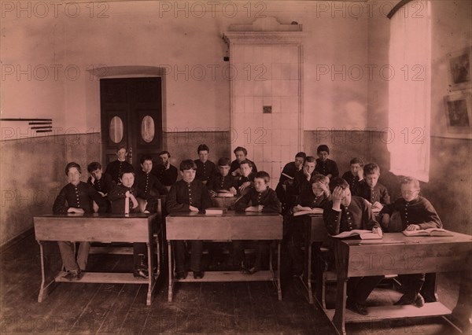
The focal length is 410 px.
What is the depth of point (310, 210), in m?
3.86
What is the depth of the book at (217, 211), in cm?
376.8
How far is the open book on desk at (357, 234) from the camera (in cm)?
310.5
